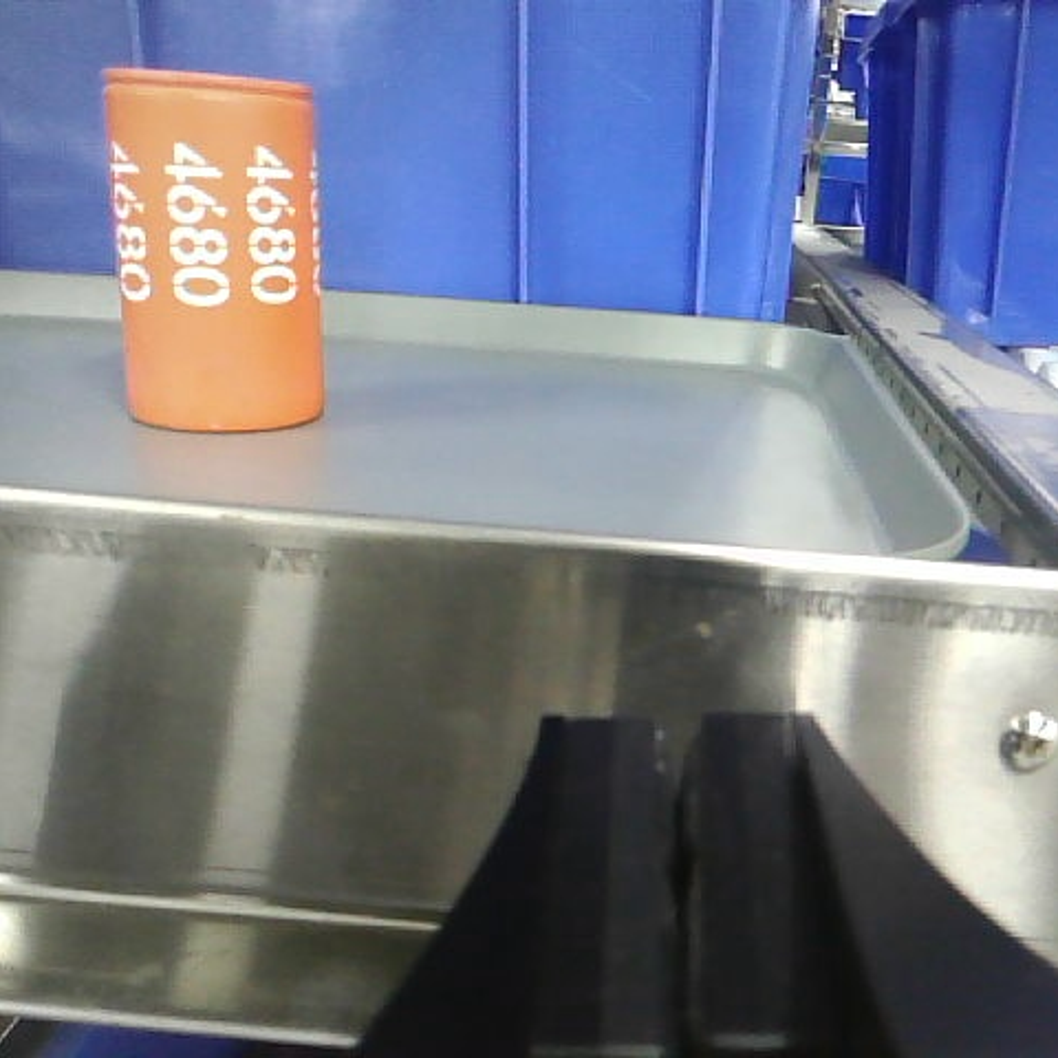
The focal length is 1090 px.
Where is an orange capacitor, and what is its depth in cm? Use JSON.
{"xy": [210, 247], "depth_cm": 25.2}
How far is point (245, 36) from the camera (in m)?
0.388
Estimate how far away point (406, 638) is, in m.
0.171
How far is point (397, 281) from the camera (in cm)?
41.5
